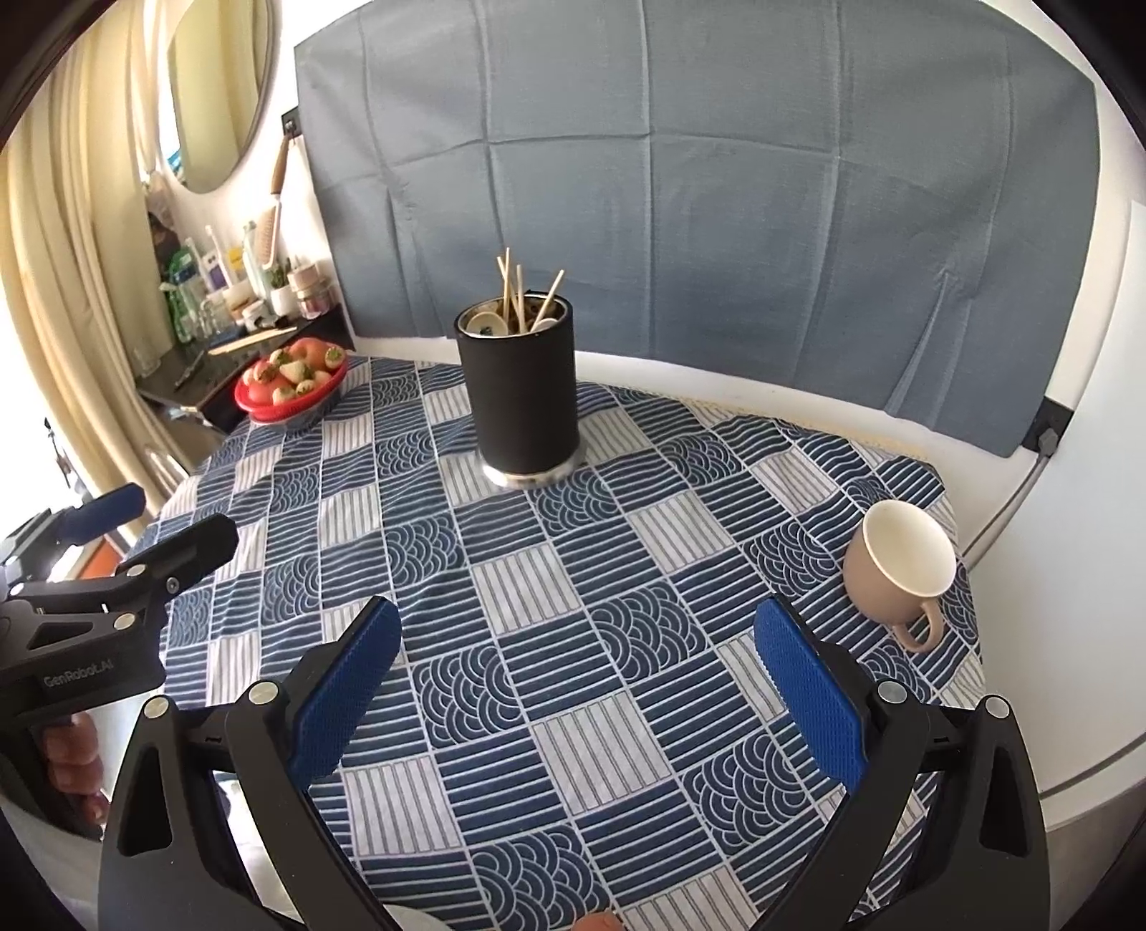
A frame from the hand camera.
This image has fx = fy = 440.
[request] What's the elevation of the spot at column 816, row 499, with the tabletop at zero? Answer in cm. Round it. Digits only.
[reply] 0
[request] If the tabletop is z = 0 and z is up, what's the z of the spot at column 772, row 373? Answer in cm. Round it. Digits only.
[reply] 3
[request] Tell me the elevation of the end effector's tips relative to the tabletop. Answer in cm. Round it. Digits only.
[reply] 20
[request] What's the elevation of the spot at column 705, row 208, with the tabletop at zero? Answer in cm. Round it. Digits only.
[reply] 23
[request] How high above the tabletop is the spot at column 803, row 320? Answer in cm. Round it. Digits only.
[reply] 11
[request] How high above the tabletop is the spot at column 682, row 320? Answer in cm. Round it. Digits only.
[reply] 8
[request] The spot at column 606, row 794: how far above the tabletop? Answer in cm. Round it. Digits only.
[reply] 0
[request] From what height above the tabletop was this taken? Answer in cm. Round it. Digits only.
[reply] 31
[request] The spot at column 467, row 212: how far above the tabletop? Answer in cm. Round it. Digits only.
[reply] 22
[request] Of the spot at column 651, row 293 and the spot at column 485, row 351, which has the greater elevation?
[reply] spot at column 485, row 351
